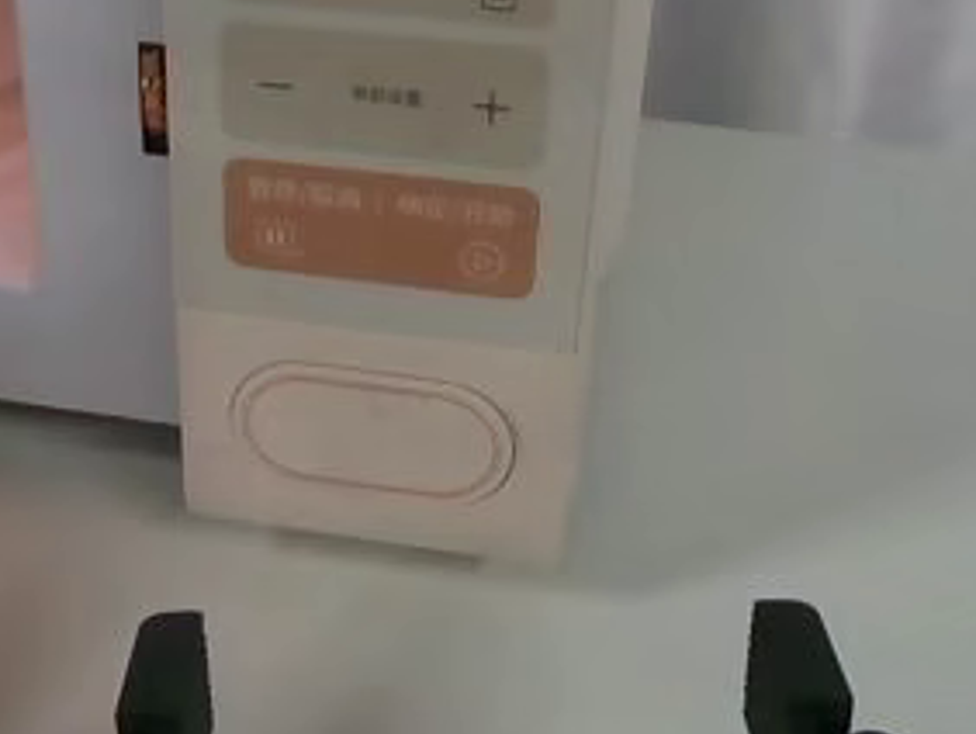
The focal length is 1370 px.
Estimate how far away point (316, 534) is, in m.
0.309
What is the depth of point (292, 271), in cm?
26.0
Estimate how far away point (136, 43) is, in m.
0.247
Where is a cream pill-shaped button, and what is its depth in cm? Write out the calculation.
Position in the image: (333, 427)
Opposite edges: (231, 411), (512, 451)
Size in pixels = sqrt((512 - 231)**2 + (451 - 411)**2) = 284 px
Actual size ~ 5.7 cm
Depth = focal length * actual size / size in pixels = 1370 * 5.7 / 284 = 27.5 cm
